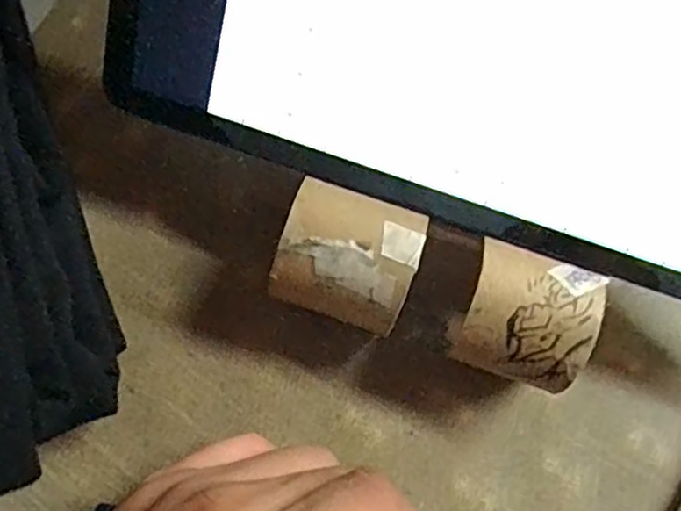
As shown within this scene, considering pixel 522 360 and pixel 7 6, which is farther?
pixel 7 6

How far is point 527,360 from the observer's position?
0.684ft

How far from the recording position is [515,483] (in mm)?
237

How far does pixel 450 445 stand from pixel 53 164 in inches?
6.57

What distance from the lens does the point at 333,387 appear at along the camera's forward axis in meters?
0.241

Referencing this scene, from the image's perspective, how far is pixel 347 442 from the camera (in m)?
0.236

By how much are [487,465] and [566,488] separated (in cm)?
2.8

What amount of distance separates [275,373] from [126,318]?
0.185 ft

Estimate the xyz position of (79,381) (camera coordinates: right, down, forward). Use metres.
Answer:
(-0.079, 0.038, 0.208)

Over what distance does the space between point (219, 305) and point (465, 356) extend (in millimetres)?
90

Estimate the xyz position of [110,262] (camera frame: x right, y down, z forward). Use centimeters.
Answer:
(-8.3, 0.3, 24.6)

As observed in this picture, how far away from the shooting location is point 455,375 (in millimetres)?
243

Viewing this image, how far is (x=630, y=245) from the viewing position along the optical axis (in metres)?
0.211

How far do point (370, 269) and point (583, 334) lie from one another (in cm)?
6.7

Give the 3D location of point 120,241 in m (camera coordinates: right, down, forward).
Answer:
(-0.080, -0.005, 0.248)

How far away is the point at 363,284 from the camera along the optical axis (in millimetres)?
207

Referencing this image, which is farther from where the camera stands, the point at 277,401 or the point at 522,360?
the point at 277,401

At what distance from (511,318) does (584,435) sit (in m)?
0.067

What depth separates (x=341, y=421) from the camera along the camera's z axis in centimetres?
23.8

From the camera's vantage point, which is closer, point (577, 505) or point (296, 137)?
point (296, 137)

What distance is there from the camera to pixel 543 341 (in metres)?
0.205
